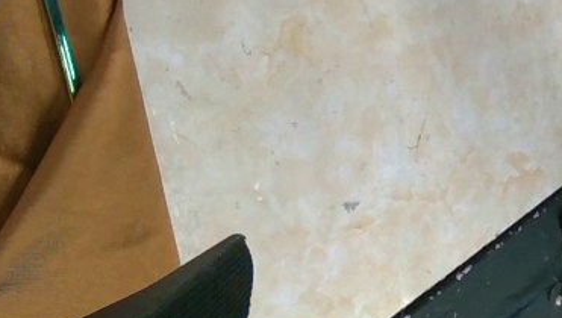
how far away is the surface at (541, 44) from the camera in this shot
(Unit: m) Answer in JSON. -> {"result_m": 0.479}
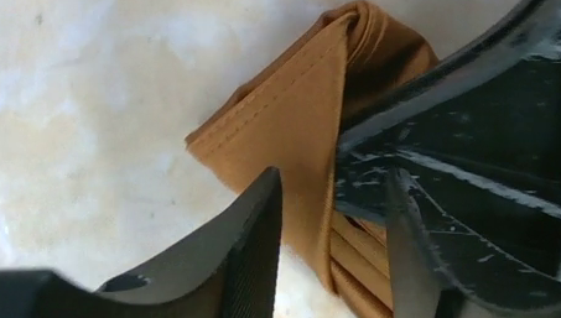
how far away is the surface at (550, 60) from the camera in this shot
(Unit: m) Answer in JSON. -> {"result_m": 0.114}
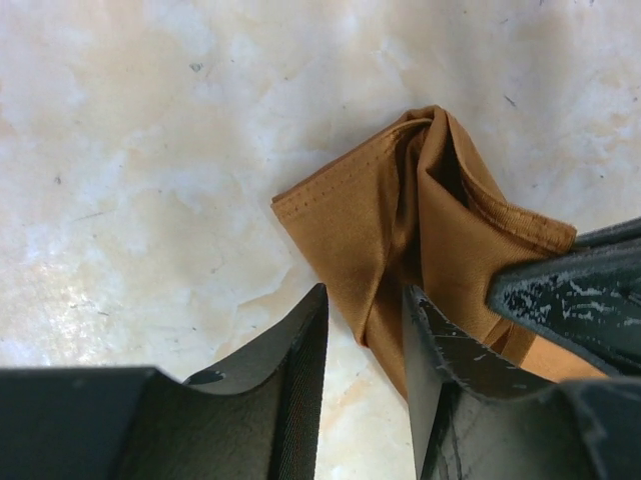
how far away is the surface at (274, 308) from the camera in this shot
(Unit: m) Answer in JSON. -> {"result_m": 0.181}
